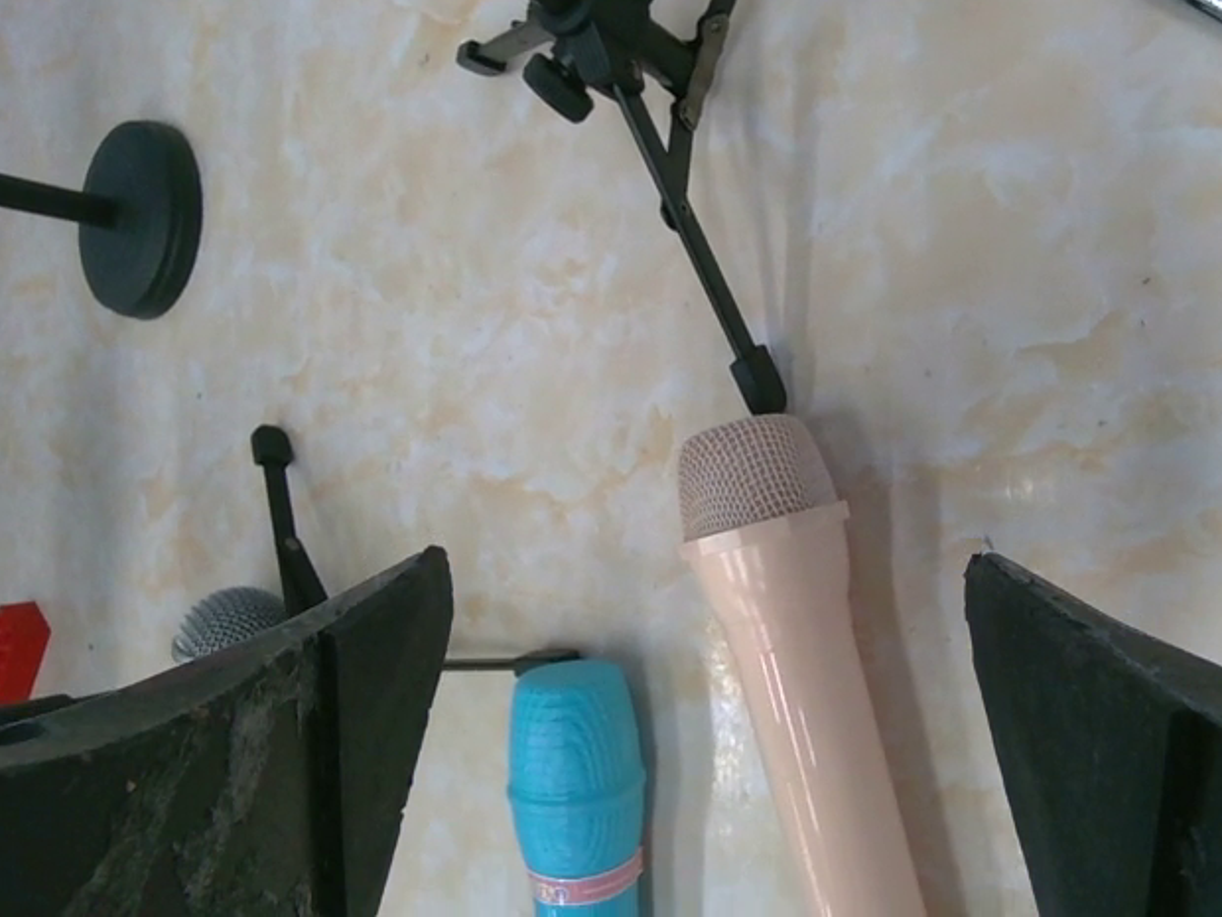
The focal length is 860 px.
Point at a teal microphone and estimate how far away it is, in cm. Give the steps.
Position in the image: (574, 754)
Endpoints: (509, 787), (643, 787)
Apparent span = 643 − 509 = 134 px
Real span ≈ 4.3 cm
Distance = focal length × real span ÷ apparent span = 860 × 4.3 ÷ 134 = 27.6 cm
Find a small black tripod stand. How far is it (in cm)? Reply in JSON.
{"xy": [586, 10], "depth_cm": 22.2}
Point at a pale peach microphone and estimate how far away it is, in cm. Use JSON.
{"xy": [761, 503], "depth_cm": 22.6}
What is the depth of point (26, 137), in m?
0.570
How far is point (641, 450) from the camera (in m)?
0.301
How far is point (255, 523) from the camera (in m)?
0.427
